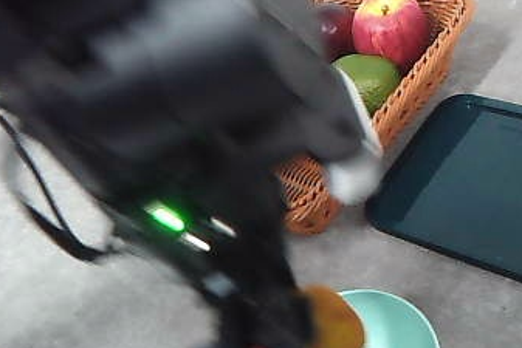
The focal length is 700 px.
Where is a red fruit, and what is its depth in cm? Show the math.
Location: (389, 28)
Edges: (356, 10), (428, 40)
Size in pixels = √((428 − 356)² + (40 − 10)²) = 78 px
Actual size ≈ 7.0 cm
Distance from the camera = focal length × actual size / size in pixels = 700 × 7.0 / 78 = 62.8 cm
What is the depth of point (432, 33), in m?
0.652
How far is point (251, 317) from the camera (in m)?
0.324
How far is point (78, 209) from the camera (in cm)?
69.7
